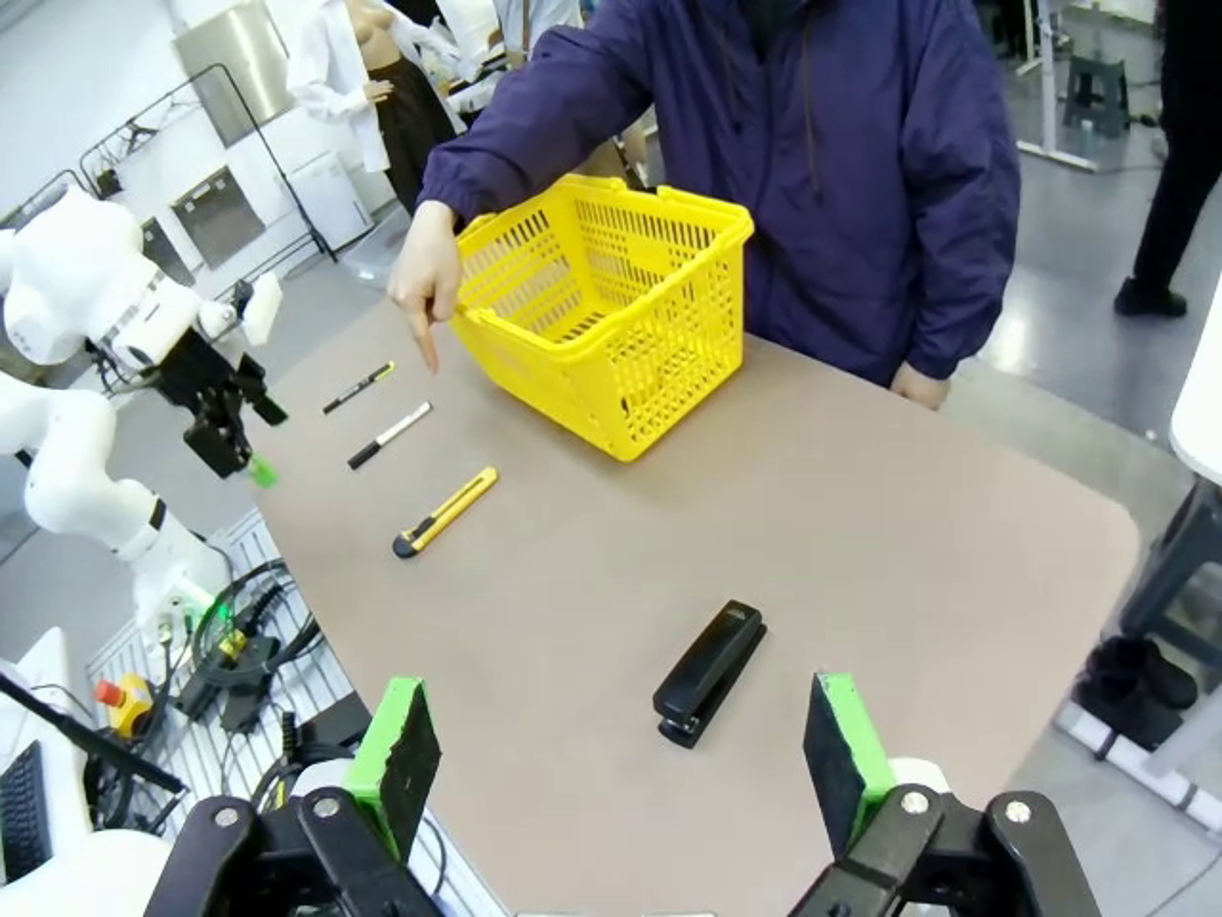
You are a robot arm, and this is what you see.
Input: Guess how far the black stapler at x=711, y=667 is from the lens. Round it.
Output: Around 50 centimeters
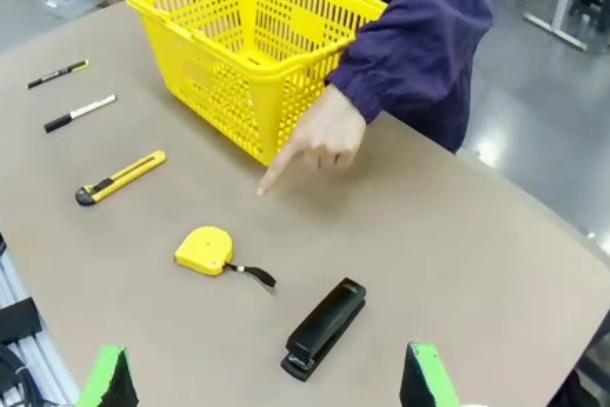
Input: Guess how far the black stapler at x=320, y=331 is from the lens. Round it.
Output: Around 48 centimeters
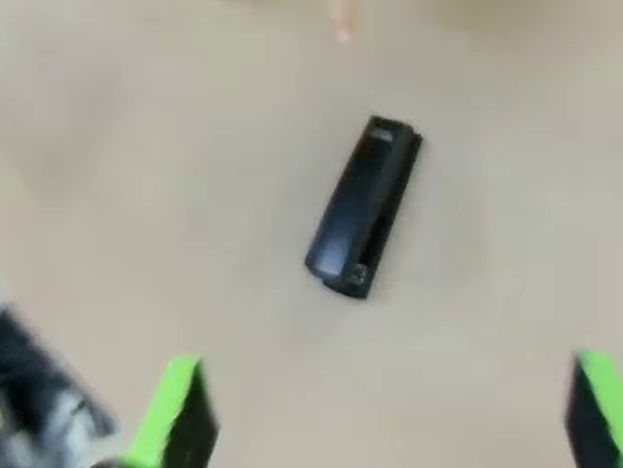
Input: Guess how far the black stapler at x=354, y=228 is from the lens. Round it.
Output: Around 40 centimeters
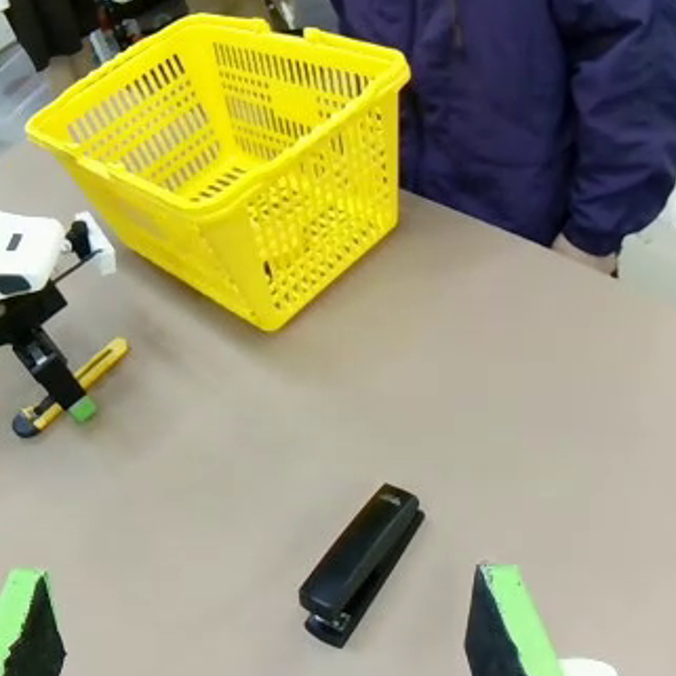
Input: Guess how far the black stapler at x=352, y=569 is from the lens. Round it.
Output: Around 50 centimeters
